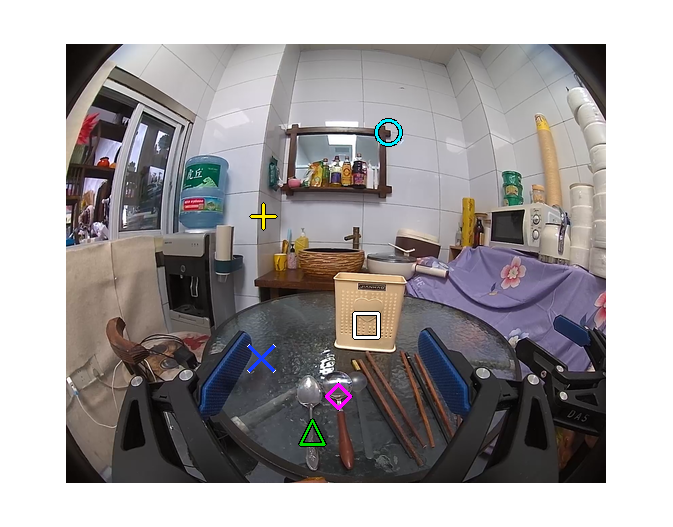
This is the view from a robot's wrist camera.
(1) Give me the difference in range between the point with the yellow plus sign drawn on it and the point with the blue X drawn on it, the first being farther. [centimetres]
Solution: 75.8 centimetres.
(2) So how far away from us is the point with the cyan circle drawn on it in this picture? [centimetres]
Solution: 125.5 centimetres.
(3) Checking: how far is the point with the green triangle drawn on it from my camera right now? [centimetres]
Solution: 20.5 centimetres.
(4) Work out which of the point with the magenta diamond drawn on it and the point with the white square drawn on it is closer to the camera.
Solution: The point with the magenta diamond drawn on it.
